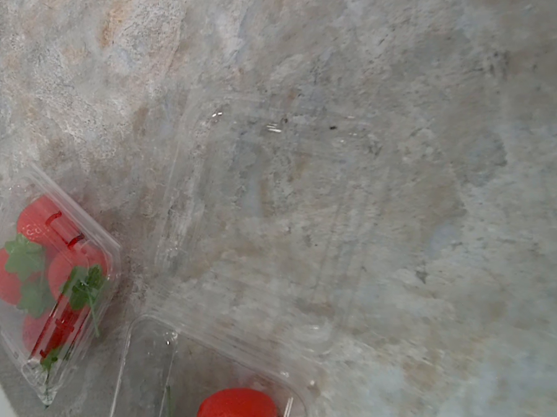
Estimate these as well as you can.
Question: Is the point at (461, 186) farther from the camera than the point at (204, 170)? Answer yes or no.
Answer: No

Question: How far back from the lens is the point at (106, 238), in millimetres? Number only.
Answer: 221

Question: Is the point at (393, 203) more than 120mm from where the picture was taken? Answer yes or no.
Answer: Yes

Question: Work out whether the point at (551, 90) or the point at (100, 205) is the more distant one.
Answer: point at (100, 205)

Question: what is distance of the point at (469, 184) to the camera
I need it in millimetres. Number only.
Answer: 203

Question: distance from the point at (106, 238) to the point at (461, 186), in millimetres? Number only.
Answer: 172

